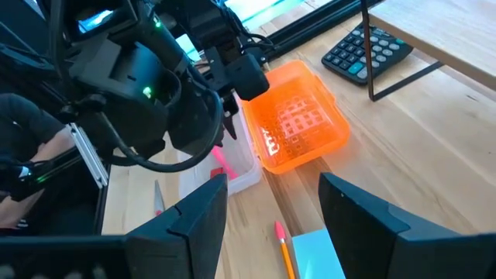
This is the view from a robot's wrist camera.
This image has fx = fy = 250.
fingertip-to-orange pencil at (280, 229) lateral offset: Right by 1 in
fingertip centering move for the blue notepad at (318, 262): Right by 3 in / down by 7 in
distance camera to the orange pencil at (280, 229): 13 in
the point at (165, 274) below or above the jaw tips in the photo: Below
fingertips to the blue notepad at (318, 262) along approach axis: 5 in
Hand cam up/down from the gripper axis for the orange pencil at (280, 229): Down
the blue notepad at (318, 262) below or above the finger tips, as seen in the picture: Below
